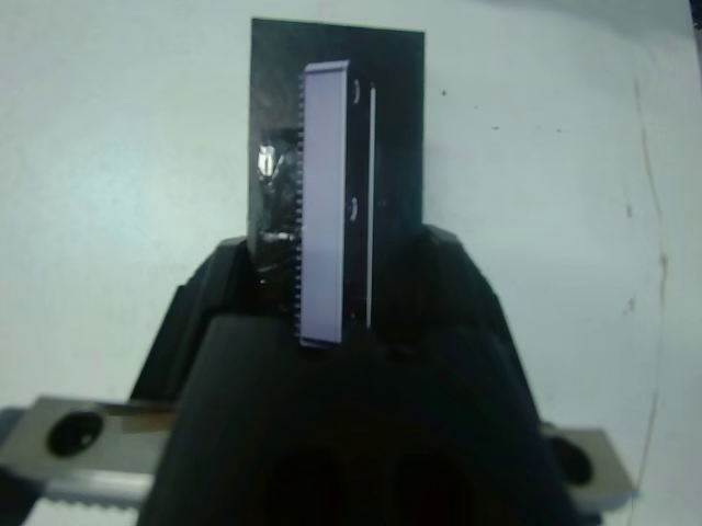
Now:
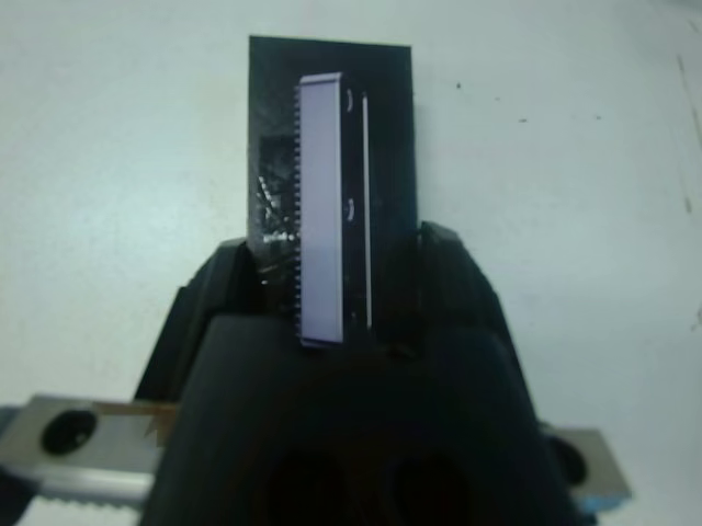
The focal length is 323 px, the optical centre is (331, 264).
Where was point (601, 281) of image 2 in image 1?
[548, 266]
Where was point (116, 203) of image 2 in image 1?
[146, 160]
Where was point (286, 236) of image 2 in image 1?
moved
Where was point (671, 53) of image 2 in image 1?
[632, 80]
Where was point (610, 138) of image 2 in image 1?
[568, 149]
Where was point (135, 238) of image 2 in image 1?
[160, 192]
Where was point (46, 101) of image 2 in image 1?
[88, 64]
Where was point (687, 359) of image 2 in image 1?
[616, 339]
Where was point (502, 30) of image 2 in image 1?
[488, 48]
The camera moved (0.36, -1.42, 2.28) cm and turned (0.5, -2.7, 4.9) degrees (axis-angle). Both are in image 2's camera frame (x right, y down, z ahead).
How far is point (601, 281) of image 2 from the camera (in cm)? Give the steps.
In image 1: (548, 266)
Lens distortion: small
Without the rotation = (548, 266) rotated by (-0.5, 2.7, -4.9) degrees = (570, 249)
Disparity in y = 249 - 281 = -32 px
Pixels from centre = 249 - 264 = -15 px
Depth = (focal length * move down - pixels from centre * move ahead) / disparity = (323 * (-1.42) - (-15) * 2.28) / (-32) = (-458.66 - (-34.2)) / (-32) = -424.46 / (-32) = 13.3 cm
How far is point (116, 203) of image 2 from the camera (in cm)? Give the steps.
In image 1: (146, 160)
Lens distortion: small
Without the rotation = (146, 160) rotated by (-0.5, 2.7, -4.9) degrees = (158, 181)
Disparity in x = 158 - 116 = 42 px
Pixels from centre = 158 - 331 = -173 px
Depth = (focal length * move right - pixels from centre * move ahead) / disparity = (323 * 0.36 - (-173) * 2.28) / 42 = (116.28 - (-394.44)) / 42 = 510.72 / 42 = 12.2 cm
